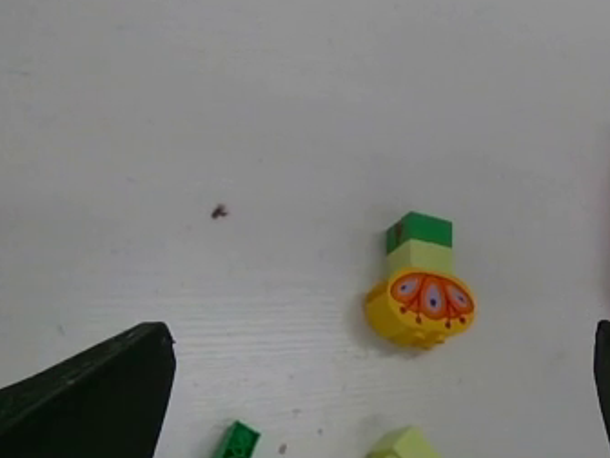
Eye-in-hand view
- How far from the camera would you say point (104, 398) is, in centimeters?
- Point (104, 398) sits about 12.4 cm away.
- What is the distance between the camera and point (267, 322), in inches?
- It's 16.4 in away.
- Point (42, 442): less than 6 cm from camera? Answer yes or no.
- no
